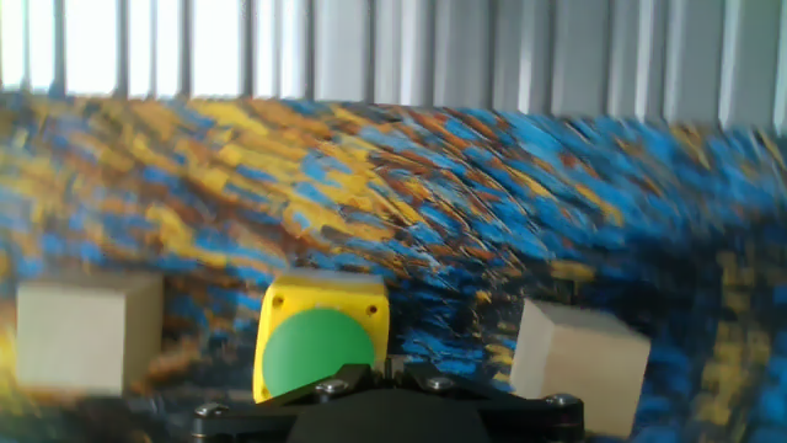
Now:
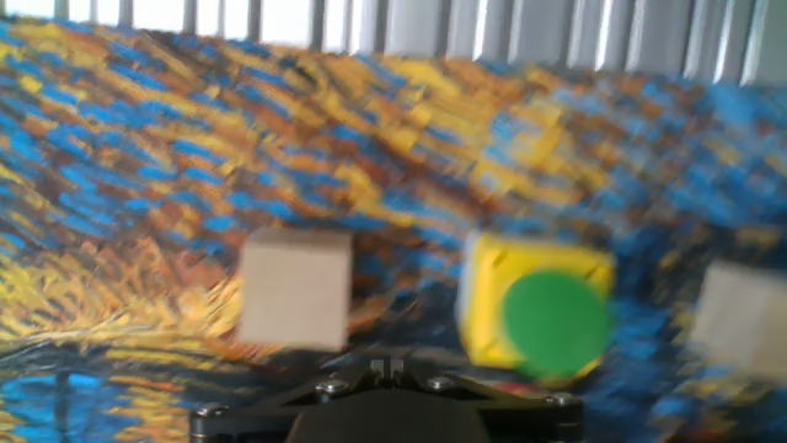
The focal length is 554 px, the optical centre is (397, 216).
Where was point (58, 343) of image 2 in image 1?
out of view
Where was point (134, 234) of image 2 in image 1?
out of view
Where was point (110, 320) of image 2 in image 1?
out of view
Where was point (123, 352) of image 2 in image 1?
out of view
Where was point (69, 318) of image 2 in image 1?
out of view
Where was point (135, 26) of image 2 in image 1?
out of view
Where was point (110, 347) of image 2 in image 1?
out of view
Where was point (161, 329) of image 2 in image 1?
out of view
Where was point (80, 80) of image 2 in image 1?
out of view
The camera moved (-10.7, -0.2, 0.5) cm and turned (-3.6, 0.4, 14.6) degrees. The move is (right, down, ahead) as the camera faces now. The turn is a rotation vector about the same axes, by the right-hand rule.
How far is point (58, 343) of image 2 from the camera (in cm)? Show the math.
Match in image 1: out of view, so can't triangulate
Depth by eye ≈ 37.1 cm
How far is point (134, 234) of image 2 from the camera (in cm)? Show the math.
Match in image 1: out of view, so can't triangulate
Depth by eye ≈ 36.3 cm
